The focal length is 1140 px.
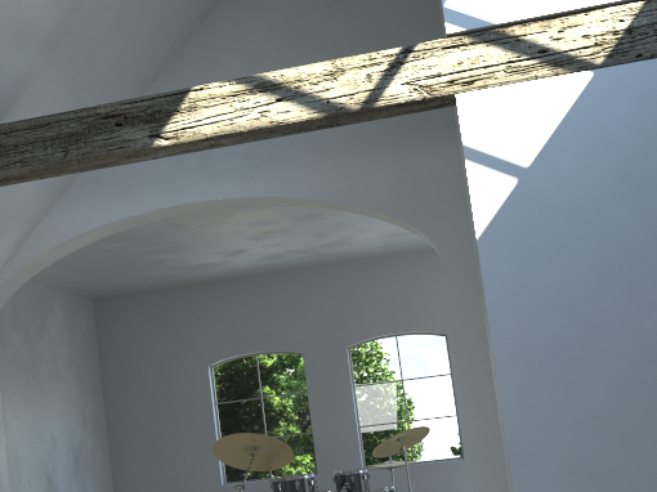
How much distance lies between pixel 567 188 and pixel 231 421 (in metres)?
7.16

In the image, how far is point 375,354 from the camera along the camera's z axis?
36.6 feet

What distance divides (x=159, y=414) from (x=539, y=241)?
7.30 meters

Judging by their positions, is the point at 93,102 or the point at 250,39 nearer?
the point at 93,102

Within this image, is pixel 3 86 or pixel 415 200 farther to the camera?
pixel 415 200

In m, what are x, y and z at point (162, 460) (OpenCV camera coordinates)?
(-1.64, 2.13, 11.16)

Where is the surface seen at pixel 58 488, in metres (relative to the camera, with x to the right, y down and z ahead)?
(-2.36, 2.13, 9.74)

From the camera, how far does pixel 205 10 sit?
6.23m

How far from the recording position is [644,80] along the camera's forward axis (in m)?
4.64

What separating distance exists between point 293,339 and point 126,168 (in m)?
5.20

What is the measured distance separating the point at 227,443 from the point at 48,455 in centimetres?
203

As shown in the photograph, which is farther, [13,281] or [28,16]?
[13,281]

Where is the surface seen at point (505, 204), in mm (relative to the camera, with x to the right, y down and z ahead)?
(692, -161, 4637)

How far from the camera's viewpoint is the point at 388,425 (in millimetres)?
11038

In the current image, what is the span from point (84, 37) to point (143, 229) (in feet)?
10.3

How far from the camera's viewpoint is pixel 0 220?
5.82 m

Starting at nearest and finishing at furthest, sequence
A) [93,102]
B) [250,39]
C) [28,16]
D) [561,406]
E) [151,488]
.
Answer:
[561,406]
[28,16]
[93,102]
[250,39]
[151,488]

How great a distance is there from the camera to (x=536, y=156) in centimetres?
465

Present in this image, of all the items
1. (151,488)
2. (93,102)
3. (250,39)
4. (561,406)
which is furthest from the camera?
(151,488)

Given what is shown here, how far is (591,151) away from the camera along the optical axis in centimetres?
463

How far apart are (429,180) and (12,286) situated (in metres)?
2.41

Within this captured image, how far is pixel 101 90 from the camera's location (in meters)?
5.81

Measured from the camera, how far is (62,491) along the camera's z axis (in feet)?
32.2
